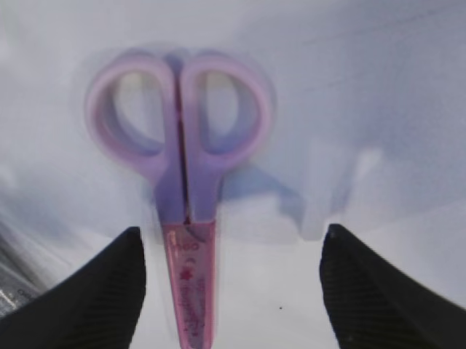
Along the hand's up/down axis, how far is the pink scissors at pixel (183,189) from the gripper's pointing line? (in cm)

up: 1.7

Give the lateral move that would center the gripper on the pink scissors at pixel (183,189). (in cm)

left: 1.5

